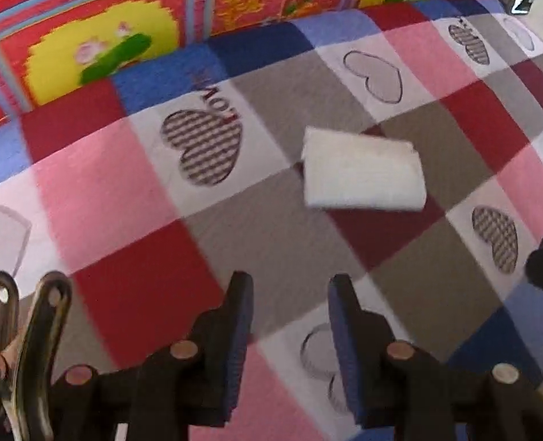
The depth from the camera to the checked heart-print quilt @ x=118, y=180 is 198 mm.
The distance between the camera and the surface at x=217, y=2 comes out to 219 mm.
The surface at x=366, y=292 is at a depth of 200 mm.
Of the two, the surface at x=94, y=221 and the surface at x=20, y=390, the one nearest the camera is the surface at x=20, y=390.
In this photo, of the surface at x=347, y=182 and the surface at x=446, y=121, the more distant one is the surface at x=446, y=121.
